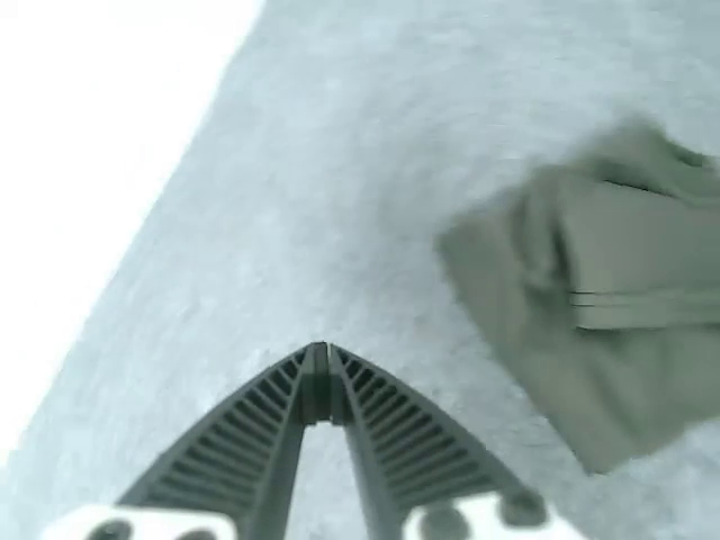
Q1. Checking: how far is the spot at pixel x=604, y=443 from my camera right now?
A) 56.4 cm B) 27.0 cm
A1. B)

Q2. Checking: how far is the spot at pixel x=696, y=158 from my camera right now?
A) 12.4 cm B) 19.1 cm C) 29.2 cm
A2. C)

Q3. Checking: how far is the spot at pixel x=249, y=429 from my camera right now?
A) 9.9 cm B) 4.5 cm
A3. A)

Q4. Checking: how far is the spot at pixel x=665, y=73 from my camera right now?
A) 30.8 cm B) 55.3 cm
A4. A)

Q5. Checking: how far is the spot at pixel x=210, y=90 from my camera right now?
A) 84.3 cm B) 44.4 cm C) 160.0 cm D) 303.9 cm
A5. B)

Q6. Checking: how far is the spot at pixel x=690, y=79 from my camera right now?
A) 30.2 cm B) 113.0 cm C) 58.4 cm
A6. A)

